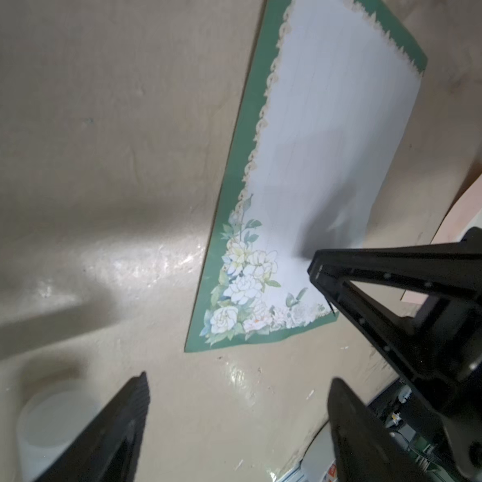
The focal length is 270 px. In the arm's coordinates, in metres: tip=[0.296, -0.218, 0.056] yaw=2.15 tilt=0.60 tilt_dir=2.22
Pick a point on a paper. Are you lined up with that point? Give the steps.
Paper: at (339, 62)
Spot straight below the gripper: (179, 319)
Offset right in the picture ≈ 0.086 m
Offset up in the picture ≈ 0.102 m
Picture right, in the arm's axes = (cos(yaw), sin(yaw)) = (cos(2.15), sin(2.15)) = (-0.547, 0.837)
Picture up, in the arm's axes = (-sin(yaw), cos(yaw)) = (-0.837, -0.547)
Move = offset right × picture right + offset up × picture up = 0.086 × (-0.547, 0.837) + 0.102 × (-0.837, -0.547) = (-0.132, 0.016) m
New position = tip + move = (0.296, -0.218) + (-0.132, 0.016) = (0.164, -0.202) m
Length of the move = √((-0.132)² + 0.016²) = 0.133 m
Lined up (within 0.02 m)? 0.133 ≥ 0.02, so no
